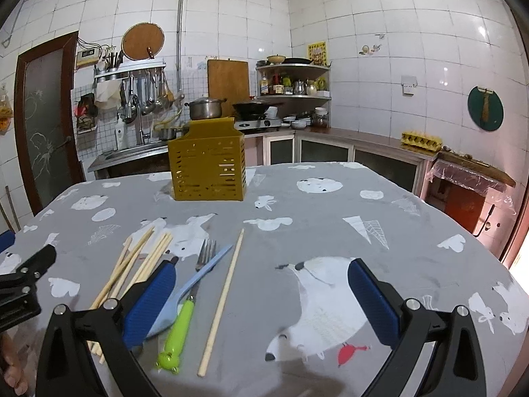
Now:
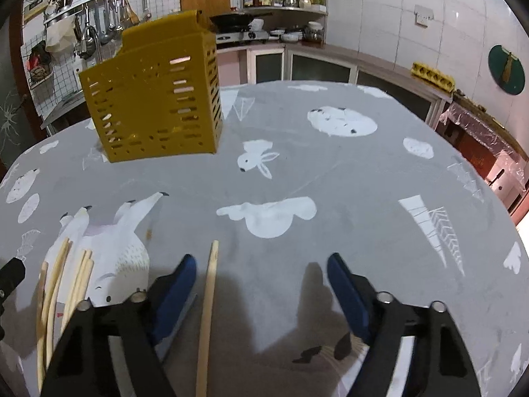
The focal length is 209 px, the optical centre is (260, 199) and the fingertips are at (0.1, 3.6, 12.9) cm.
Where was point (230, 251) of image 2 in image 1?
[249, 233]
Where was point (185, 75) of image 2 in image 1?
[228, 156]
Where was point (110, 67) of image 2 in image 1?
[188, 144]
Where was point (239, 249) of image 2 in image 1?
[253, 232]
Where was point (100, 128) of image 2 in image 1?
[174, 177]
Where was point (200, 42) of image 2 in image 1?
[238, 140]
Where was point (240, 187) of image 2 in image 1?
[255, 213]
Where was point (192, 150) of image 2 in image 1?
[229, 198]
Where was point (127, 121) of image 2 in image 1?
[193, 177]
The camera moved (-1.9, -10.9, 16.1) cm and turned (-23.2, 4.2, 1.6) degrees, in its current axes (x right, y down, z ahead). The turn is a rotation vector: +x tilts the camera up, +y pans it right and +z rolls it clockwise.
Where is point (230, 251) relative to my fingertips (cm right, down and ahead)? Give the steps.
In image 1: (249, 233)
Lens distortion: small
Corrected for the turn = (249, 233) rotated by (23.2, -4.2, -1.6) degrees = (233, 147)
Parallax in y = 147 - 251 = -104 px
Pixels from centre = 147 - 199 = -52 px
Depth = (focal length * move down - pixels from centre * move ahead) / parallax = (209 * (-10.9) - (-52) * 16.1) / (-104) = (-2278.1 - (-837.2)) / (-104) = -1440.9 / (-104) = 13.9 cm
Right of the camera: about -2.1 cm
Down from the camera: about 3.6 cm
From the fingertips = (right, down, depth) - fingertips = (-2.1, 3.6, 13.9) - (0.1, 3.6, 12.9) = (-2.2, 0.0, 1.0) cm
If I closed now, would that point be between the fingertips? maybe
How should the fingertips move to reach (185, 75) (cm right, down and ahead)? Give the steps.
In image 1: (228, 156)
Lens distortion: too large to triangulate
Depth by eye: about 15.9 cm
Right of the camera: about -7.0 cm
Down from the camera: about -11.4 cm
From the fingertips = (right, down, depth) - fingertips = (-7.0, -11.4, 15.9) - (0.1, 3.6, 12.9) = (-7.1, -15.0, 3.0) cm
If I closed now, would that point be between the fingertips? no
